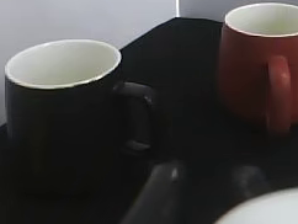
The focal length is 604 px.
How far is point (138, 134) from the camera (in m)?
0.445
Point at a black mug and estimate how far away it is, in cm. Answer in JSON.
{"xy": [63, 111], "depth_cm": 39.4}
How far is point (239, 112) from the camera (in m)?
0.494
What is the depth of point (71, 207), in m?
0.408
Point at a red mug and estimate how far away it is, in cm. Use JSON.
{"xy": [272, 62], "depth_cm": 46.0}
